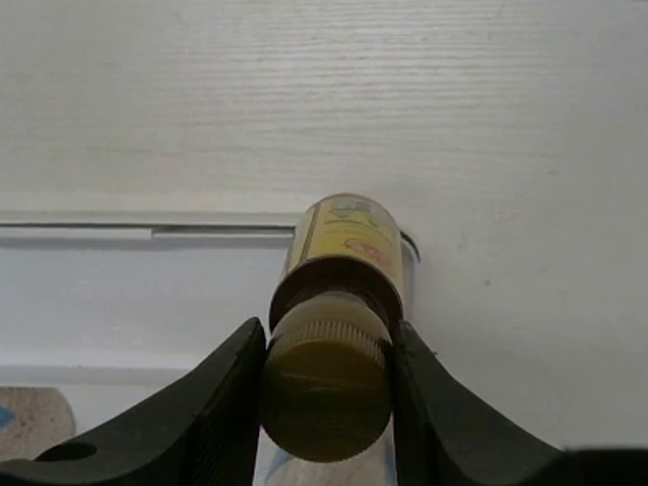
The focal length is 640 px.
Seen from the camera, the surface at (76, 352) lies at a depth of 37 centimetres.
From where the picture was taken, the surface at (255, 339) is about 14 centimetres away.
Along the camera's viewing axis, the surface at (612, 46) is 33 centimetres out.
